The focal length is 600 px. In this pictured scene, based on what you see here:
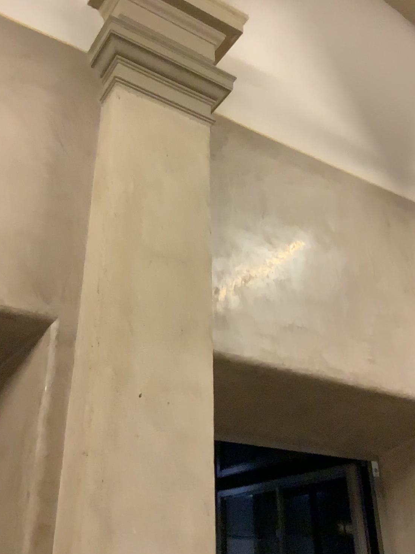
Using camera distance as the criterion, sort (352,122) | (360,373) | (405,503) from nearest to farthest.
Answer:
(360,373)
(405,503)
(352,122)

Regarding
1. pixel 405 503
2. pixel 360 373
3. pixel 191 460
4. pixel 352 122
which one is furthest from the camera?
pixel 352 122

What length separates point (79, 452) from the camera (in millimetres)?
2051

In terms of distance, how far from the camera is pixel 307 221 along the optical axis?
3518mm

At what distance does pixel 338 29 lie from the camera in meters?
4.78

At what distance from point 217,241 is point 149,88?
0.83m

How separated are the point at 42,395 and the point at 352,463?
2274mm

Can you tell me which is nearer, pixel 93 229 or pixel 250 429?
pixel 93 229

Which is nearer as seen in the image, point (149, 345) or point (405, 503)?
point (149, 345)

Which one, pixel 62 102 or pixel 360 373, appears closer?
pixel 62 102

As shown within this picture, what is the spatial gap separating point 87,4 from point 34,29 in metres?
0.46

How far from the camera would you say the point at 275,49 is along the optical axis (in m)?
4.12

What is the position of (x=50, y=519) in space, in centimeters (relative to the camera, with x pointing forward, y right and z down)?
(202, -52, 80)

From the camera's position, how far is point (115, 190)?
2.65m

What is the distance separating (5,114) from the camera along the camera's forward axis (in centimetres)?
262

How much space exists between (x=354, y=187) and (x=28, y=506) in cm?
281

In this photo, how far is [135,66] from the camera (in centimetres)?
294

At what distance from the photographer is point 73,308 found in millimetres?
2370

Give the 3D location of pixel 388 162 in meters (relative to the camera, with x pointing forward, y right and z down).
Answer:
(4.35, 1.33, -0.84)

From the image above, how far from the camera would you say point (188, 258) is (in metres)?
2.67

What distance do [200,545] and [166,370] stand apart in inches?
24.6

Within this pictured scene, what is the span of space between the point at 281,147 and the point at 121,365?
1982 millimetres

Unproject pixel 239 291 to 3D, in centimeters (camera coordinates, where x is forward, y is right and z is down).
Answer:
(300, 16, 7)
